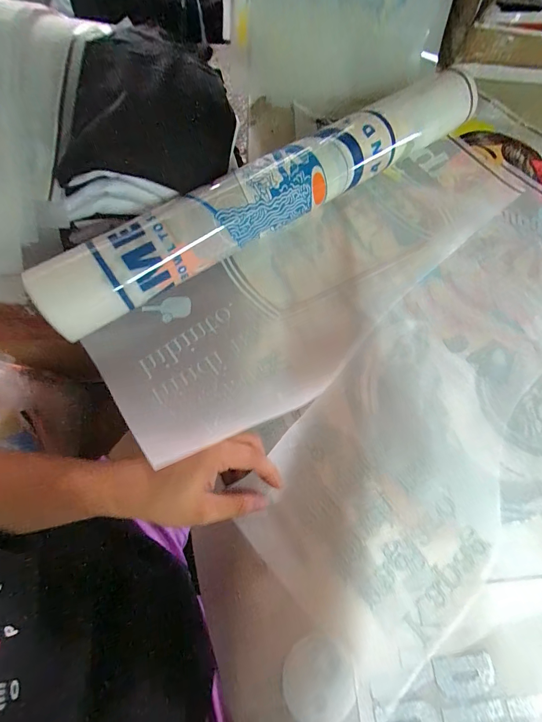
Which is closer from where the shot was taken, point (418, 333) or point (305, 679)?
point (305, 679)

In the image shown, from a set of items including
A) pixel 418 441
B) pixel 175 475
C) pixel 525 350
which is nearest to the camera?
pixel 175 475

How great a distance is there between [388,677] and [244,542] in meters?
0.156

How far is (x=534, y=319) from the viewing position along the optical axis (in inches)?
15.29

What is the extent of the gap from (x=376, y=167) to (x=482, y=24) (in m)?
0.290

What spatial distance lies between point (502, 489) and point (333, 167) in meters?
0.394

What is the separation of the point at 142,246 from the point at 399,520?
362 millimetres

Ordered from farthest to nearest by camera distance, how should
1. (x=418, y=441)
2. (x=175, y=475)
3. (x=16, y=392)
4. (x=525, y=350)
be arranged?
(x=16, y=392) > (x=525, y=350) > (x=418, y=441) > (x=175, y=475)

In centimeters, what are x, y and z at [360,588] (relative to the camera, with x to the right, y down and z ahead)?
(7.8, 20.0, 29.3)

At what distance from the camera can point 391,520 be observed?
0.313 m

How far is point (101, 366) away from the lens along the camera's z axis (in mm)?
367

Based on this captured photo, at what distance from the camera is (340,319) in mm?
383

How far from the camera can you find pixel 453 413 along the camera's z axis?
0.347m

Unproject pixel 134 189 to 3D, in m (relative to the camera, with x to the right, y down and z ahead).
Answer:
(-0.151, -0.190, 0.371)

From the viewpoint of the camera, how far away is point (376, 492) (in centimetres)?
32.0

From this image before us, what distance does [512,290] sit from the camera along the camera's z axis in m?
0.399

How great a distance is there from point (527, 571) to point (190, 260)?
0.443 metres

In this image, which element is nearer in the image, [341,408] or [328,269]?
[341,408]

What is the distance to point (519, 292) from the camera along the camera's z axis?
398 mm

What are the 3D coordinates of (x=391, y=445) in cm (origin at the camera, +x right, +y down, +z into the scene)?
(12.0, 8.4, 33.4)

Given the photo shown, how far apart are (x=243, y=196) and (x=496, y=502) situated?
40.3cm

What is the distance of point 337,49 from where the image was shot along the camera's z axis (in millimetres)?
540

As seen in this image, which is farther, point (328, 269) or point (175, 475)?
point (328, 269)
